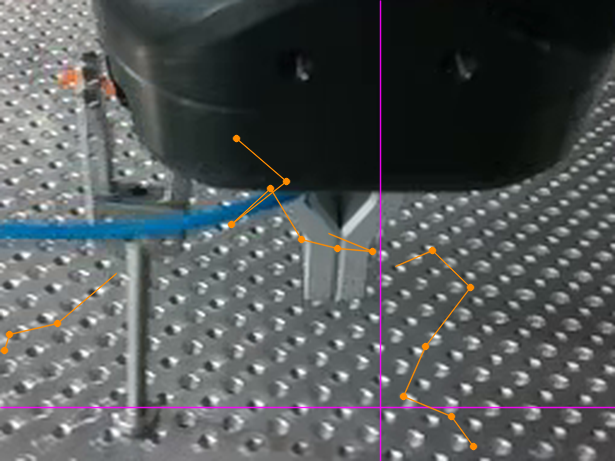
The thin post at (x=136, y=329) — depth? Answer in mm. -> The thin post at (x=136, y=329) sits about 274 mm away.
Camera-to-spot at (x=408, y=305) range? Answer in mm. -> Maybe 395 mm.
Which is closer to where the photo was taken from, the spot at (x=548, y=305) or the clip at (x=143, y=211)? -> That's the clip at (x=143, y=211).
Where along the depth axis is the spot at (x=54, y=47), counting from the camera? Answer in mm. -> 534 mm or so.
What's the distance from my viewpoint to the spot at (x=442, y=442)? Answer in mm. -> Close to 331 mm.
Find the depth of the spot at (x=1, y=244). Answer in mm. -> It's roughly 375 mm from the lens.
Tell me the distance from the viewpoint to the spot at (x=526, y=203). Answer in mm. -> Roughly 488 mm from the viewpoint.
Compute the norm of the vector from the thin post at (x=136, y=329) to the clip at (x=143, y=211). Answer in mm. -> 64 mm
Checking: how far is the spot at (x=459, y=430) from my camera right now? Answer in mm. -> Maybe 338 mm.
